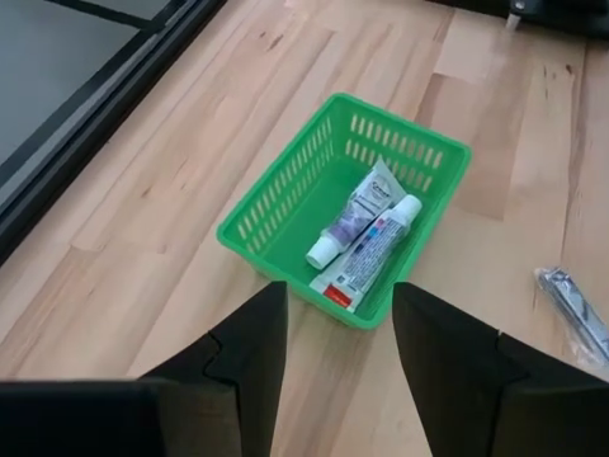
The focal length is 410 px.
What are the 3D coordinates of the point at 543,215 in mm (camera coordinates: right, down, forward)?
(190, -11, 324)

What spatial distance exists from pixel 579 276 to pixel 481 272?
0.235ft

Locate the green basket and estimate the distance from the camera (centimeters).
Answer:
(339, 202), 32.8 centimeters

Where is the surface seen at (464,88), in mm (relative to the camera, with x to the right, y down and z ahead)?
(156, -136, 399)

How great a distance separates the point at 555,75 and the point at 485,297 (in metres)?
0.262

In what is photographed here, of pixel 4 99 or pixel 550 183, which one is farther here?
pixel 4 99

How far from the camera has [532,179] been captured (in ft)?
1.122

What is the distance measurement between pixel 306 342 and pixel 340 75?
0.267 meters

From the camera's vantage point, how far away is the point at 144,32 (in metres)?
1.829

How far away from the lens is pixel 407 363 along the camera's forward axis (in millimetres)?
94

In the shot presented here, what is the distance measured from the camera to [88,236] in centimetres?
31.7

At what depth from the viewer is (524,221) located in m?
0.322

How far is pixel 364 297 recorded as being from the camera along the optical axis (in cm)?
28.8

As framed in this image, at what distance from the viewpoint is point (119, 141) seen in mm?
367

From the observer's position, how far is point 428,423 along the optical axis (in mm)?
85

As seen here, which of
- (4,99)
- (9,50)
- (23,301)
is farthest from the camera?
(9,50)

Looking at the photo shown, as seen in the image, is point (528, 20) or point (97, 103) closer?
point (97, 103)

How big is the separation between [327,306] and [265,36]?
331mm
